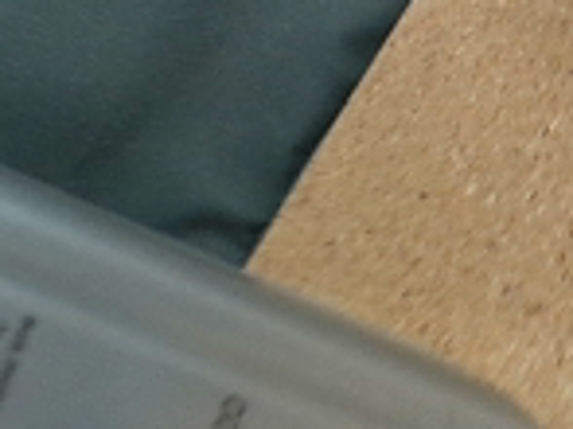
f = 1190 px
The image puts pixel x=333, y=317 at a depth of 13.2 centimeters.
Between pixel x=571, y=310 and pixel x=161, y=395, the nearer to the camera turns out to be pixel x=161, y=395.
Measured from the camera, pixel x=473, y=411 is 13.6 centimeters away.
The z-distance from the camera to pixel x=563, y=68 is 29.6 centimeters.
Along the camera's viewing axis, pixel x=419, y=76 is 35.1 centimeters out.
